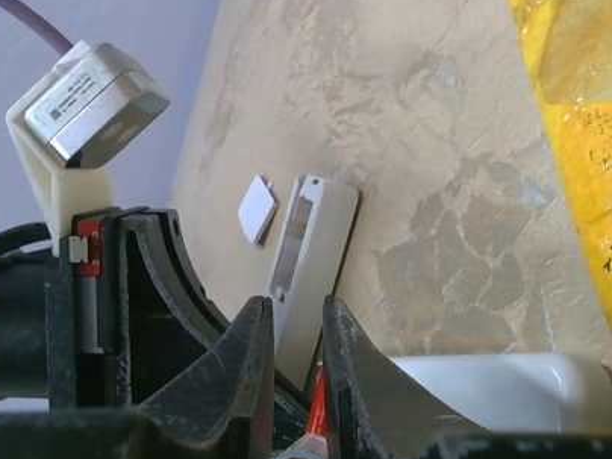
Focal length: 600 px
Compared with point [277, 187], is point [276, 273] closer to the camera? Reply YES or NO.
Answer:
YES.
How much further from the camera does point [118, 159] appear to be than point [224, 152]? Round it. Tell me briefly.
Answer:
Something like 7 inches.
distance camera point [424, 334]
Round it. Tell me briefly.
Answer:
Depth: 8 inches.
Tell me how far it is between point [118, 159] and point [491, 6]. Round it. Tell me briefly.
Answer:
22 inches or so.
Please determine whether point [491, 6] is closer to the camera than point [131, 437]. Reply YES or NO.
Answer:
NO.
